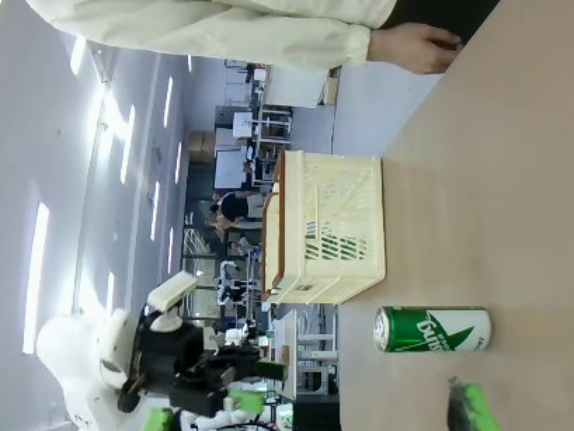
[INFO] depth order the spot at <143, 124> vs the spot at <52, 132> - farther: The spot at <143, 124>.
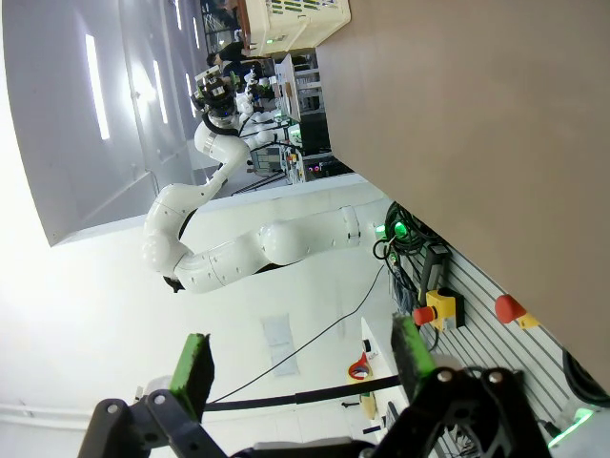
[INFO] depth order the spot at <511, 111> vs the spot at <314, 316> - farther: The spot at <314, 316>.
